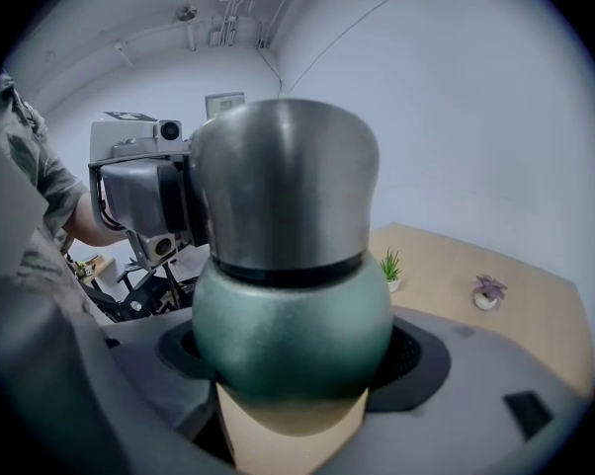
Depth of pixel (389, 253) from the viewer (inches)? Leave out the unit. 21.9
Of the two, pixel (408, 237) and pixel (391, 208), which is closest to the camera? pixel (408, 237)
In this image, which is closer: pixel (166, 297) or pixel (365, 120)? pixel (365, 120)
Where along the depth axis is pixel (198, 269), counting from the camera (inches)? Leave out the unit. 73.9
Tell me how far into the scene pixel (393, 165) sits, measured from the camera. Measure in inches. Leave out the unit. 29.6
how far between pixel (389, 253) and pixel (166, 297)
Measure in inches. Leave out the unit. 96.5
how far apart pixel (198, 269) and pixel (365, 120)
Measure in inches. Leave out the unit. 97.9
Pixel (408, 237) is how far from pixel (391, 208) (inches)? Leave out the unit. 12.0
